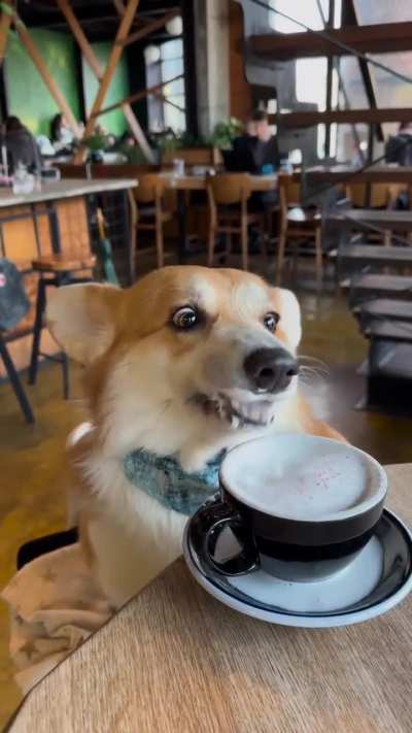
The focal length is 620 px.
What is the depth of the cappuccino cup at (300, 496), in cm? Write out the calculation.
Opposite edges: (192, 518), (380, 517)
True size ≈ 15.5 cm
Apparent size = √((380 − 192)² + (518 − 517)²) = 188 px
Depth = focal length × true size / apparent size = 620 × 15.5 / 188 = 51.1 cm
